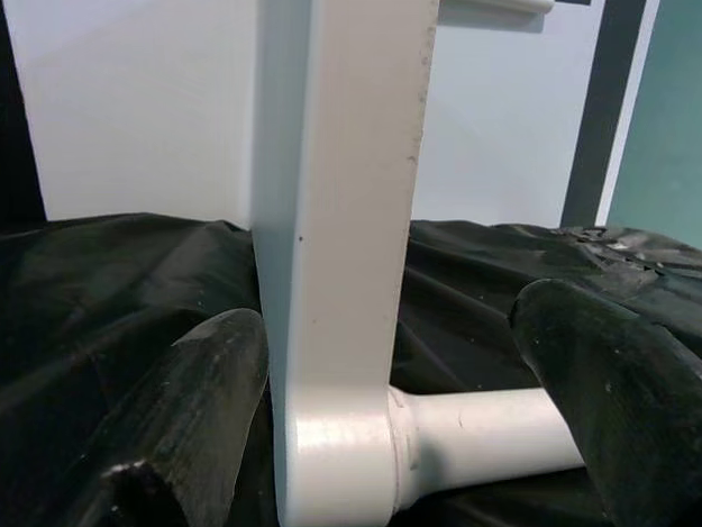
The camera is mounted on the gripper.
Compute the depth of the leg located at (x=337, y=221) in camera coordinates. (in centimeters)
15.5 centimeters.
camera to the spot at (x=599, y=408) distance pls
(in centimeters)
7.4 centimeters.
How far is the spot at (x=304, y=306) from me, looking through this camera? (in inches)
6.4 inches.
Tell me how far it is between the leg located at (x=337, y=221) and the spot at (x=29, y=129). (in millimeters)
505 millimeters.
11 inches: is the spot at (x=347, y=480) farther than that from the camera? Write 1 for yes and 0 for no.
0
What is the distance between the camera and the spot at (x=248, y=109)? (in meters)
0.547 meters.
